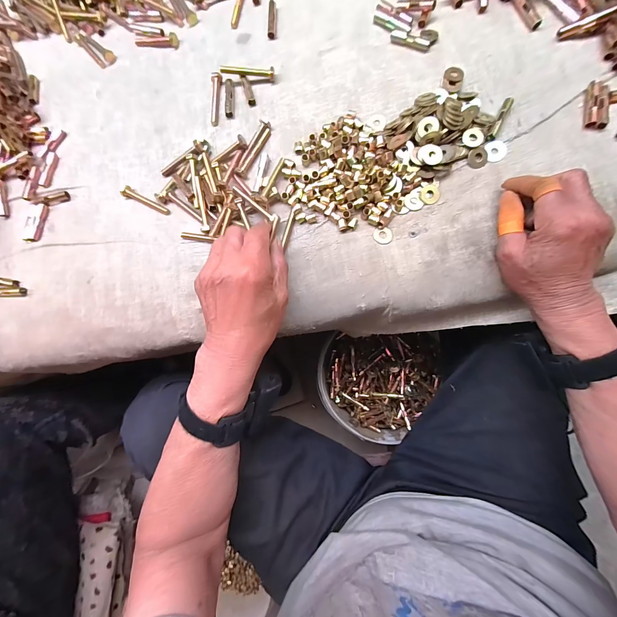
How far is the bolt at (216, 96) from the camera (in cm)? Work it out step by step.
Opposite edges: (216, 72), (216, 126)
Physical span: about 6.7 cm
Span in pixels = 126 - 72 = 54 px
Focal length: about 290 px
Distance = focal length * physical span / span in pixels = 290 * 6.7 / 54 = 36.0 cm
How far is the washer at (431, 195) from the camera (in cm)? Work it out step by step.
Opposite edges: (429, 183), (429, 205)
Physical span: about 2.4 cm
Span in pixels = 205 - 183 = 22 px
Distance = focal length * physical span / span in pixels = 290 * 2.4 / 22 = 31.6 cm
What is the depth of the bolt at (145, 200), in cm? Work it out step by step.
Opposite edges: (122, 189), (169, 215)
Physical span: about 6.5 cm
Span in pixels = sqrt((169 - 122)^2 + (215 - 189)^2) = 54 px
Distance = focal length * physical span / span in pixels = 290 * 6.5 / 54 = 34.9 cm
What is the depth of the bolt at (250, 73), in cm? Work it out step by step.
Opposite edges: (219, 68), (275, 75)
Physical span: about 6.7 cm
Span in pixels = sqrt((275 - 219)^2 + (75 - 68)^2) = 56 px
Distance = focal length * physical span / span in pixels = 290 * 6.7 / 56 = 34.7 cm
